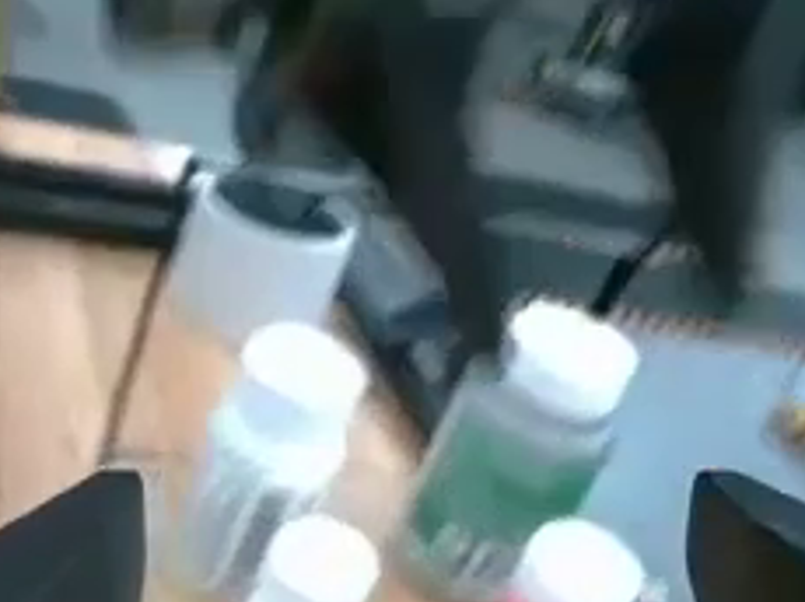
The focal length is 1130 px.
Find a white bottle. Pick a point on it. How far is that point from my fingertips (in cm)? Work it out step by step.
Where the fingertips would meet: at (435, 510), depth ≈ 10.9 cm
White bottle: at (274, 453), depth ≈ 38.8 cm
Forward = object depth - fingertip depth = 38.8 - 10.9 = 27.9 cm
Right of the fingertips ≈ -2.8 cm
Down from the fingertips ≈ 2.8 cm
Distance = √(forward² + right² + down²) = √(27.9² + (-2.8)² + 2.8²) = 28.2 cm
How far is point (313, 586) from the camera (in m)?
0.347
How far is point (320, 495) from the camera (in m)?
0.403
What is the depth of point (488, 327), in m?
0.225
